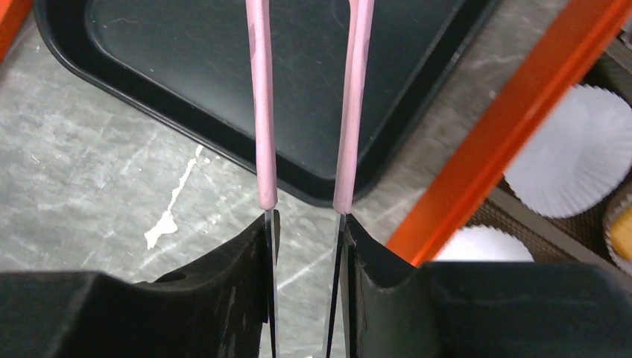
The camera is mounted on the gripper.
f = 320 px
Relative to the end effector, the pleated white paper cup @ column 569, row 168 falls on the right.
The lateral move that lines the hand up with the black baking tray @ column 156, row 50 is 108 millimeters left.
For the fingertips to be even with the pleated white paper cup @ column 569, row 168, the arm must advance 78 millimeters.
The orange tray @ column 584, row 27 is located 192 millimeters from the end effector's fingertips.
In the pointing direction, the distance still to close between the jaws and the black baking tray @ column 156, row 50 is 126 millimeters.
